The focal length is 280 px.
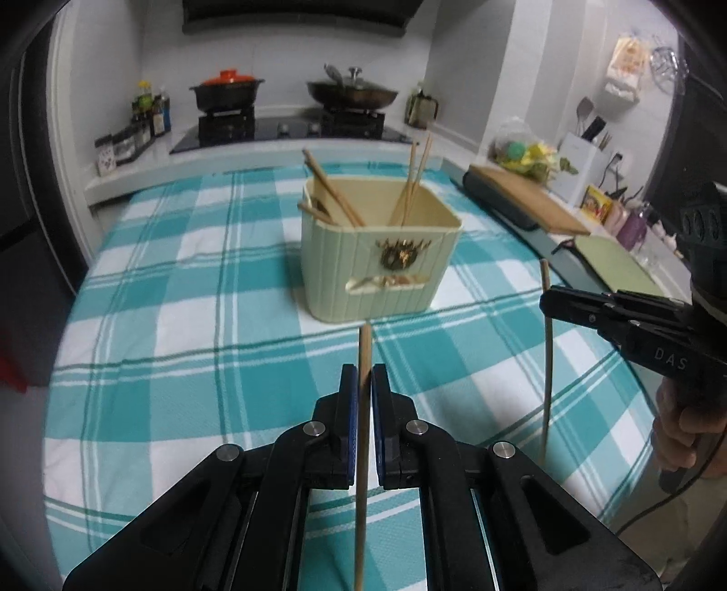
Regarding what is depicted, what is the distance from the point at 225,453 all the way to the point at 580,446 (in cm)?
36.8

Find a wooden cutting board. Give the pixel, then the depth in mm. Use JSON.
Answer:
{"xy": [527, 200], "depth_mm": 531}

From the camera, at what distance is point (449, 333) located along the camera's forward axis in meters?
0.329

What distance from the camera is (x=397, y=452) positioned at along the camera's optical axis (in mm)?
72

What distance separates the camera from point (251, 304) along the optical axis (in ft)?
1.031

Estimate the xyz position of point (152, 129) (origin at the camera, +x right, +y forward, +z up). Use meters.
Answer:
(-0.752, 0.658, 0.619)

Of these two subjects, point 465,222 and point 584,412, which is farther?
point 465,222

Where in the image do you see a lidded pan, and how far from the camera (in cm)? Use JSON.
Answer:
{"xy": [352, 93], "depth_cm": 67.2}

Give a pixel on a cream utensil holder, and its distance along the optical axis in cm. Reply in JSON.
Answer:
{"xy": [380, 255], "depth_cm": 25.8}

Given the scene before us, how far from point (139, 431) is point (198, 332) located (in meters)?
0.131

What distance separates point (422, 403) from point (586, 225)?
796 mm

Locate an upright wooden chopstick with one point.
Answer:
(364, 350)

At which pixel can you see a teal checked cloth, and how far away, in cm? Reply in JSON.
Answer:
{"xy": [205, 318], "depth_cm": 28.9}

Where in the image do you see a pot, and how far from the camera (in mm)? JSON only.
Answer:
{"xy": [227, 91], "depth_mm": 574}

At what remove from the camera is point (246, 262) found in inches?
14.36

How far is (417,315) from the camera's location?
34.2 cm

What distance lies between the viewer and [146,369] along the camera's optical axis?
0.749 ft

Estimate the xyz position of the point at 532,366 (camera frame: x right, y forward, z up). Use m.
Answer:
(0.222, 0.308, -0.085)

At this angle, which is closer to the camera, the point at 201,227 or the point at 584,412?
the point at 584,412

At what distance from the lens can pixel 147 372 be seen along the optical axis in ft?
0.744

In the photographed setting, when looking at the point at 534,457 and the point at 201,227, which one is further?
the point at 201,227

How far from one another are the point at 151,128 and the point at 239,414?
1.051 meters

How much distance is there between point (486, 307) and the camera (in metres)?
0.373
